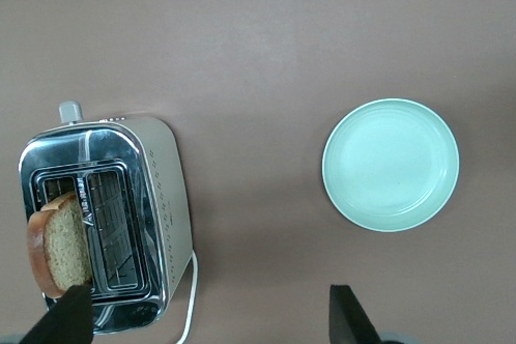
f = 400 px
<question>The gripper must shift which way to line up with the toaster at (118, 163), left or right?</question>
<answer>Left</answer>
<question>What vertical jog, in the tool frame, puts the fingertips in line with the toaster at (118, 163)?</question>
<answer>0.5 in up</answer>
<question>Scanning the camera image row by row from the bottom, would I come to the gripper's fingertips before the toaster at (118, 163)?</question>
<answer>Yes</answer>
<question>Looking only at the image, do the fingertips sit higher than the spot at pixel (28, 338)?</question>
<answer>Yes</answer>
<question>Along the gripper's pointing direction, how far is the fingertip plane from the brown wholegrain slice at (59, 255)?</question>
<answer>10.4 in</answer>
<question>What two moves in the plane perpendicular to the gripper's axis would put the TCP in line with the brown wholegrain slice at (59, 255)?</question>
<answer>7.3 in to the left; 3.4 in down</answer>
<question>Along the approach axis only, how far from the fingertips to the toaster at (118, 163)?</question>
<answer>11.2 in</answer>
